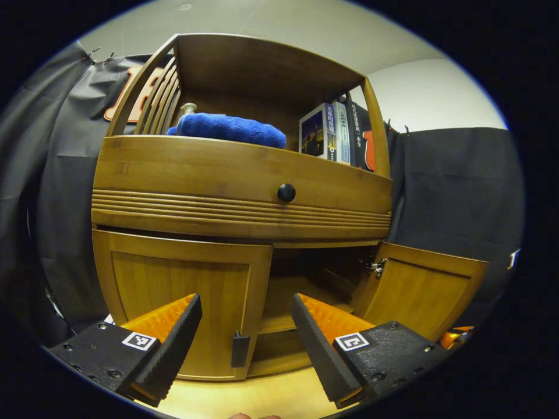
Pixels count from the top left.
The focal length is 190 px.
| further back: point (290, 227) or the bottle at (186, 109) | The bottle at (186, 109) |
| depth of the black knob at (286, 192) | 0.236m |
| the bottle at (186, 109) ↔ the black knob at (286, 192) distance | 0.406m |
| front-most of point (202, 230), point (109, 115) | Point (202, 230) |
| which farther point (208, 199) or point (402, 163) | Point (402, 163) |
